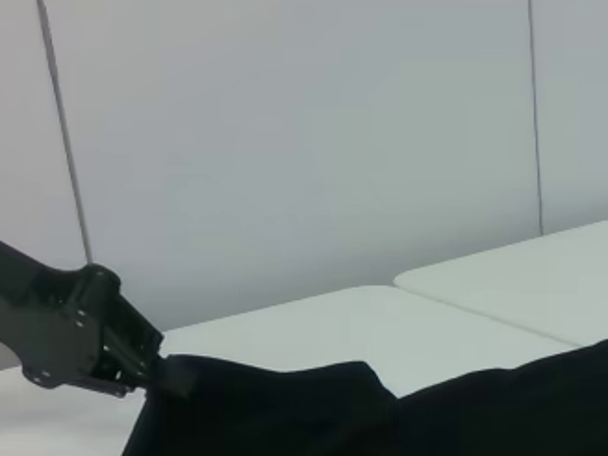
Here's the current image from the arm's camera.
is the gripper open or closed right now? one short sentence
The gripper looks closed.

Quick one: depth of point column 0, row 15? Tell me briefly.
79.1 cm.

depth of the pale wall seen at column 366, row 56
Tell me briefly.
Its depth is about 88.9 cm.

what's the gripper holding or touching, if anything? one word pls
Fabric

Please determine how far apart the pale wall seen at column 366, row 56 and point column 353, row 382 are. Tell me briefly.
It comes to 35.4 cm.

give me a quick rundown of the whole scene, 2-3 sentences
A black gripper comes in from the left and meets a dark, fabric-like item that stretches along the bottom of the view. Behind it are white tabletops with a seam between them. A pale grey wall with thin, dark, near-vertical lines fills the background.

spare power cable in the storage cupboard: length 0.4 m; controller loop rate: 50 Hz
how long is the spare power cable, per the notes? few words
0.4 m long

